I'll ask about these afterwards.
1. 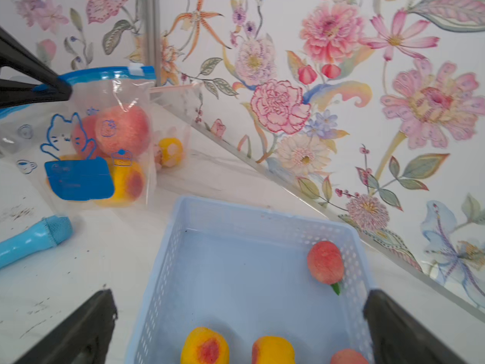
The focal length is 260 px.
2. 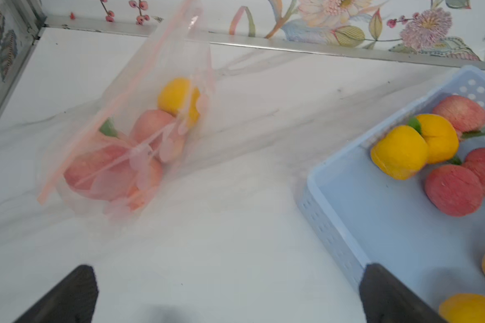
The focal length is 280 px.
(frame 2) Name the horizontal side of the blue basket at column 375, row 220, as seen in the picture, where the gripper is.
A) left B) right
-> A
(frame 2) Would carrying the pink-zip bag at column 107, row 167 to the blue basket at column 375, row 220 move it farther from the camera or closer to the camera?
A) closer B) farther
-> B
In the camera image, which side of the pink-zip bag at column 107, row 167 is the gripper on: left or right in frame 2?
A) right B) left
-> A
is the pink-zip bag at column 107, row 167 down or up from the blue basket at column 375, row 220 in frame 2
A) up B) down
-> A
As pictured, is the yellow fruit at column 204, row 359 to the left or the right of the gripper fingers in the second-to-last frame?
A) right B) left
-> B
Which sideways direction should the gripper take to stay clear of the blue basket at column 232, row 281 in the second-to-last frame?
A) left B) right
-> B
